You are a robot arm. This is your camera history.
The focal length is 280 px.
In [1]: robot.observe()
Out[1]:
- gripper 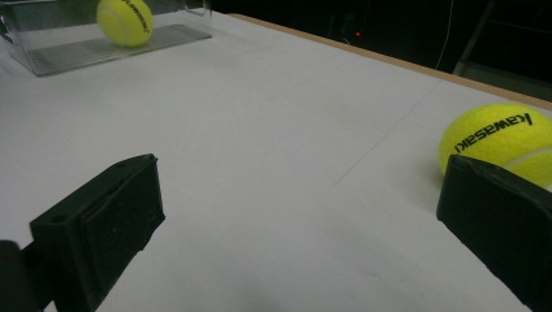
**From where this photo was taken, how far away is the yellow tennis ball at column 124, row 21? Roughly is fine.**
~34 centimeters

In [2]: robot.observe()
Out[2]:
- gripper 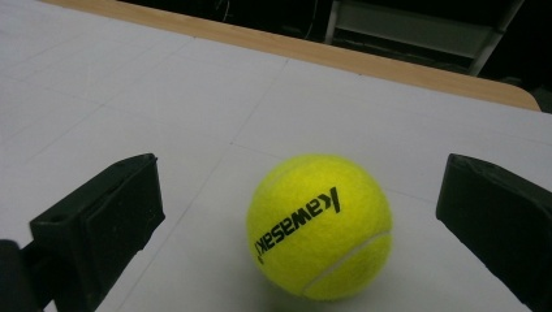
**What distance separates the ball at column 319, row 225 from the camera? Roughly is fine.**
~11 centimeters

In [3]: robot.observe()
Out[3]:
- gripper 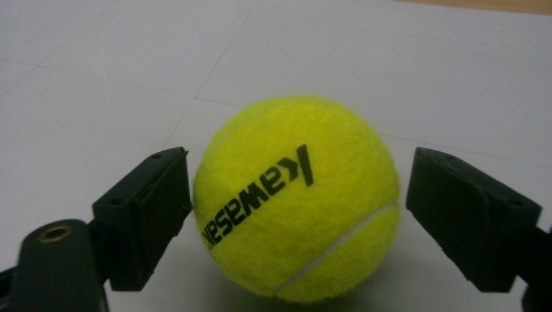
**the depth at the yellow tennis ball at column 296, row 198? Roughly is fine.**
~7 centimeters

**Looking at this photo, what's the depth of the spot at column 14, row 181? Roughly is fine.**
~14 centimeters

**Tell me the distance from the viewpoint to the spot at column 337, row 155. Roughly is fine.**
~7 centimeters

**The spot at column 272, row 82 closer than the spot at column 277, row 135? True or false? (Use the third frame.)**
false

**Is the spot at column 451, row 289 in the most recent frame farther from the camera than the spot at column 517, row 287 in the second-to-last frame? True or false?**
true

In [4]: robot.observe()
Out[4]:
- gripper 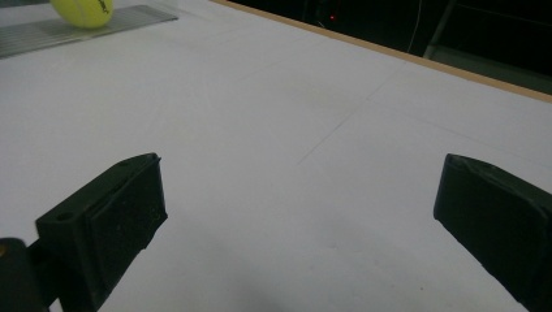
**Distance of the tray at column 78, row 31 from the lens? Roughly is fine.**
~35 centimeters

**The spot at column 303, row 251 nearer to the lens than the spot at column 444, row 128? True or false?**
true

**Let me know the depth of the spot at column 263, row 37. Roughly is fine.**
~41 centimeters

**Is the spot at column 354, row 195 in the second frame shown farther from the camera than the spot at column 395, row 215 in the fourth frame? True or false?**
false

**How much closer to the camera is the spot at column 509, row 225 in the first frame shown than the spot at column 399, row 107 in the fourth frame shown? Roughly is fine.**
22 centimeters

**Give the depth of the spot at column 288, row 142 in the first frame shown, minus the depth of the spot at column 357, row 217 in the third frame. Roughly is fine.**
17 centimeters

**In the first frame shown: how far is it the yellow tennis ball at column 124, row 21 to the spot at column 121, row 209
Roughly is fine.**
~36 centimeters

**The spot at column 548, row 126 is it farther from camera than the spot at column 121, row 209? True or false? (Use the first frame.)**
true

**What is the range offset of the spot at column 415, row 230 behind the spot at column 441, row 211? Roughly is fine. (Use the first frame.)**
~9 centimeters

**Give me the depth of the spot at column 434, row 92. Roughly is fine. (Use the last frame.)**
~32 centimeters

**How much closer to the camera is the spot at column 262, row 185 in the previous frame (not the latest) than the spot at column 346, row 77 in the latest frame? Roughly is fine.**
26 centimeters

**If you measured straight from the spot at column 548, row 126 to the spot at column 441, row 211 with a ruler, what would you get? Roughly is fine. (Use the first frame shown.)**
~13 centimeters

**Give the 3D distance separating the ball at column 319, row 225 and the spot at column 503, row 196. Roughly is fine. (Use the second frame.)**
~6 centimeters

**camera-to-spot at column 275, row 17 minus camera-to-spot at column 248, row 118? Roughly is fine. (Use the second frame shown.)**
~125 centimeters

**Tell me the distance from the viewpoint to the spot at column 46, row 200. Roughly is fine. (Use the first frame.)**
~17 centimeters

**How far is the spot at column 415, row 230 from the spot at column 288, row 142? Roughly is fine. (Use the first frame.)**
~12 centimeters

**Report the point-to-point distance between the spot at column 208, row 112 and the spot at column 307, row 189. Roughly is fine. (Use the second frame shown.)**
~15 centimeters

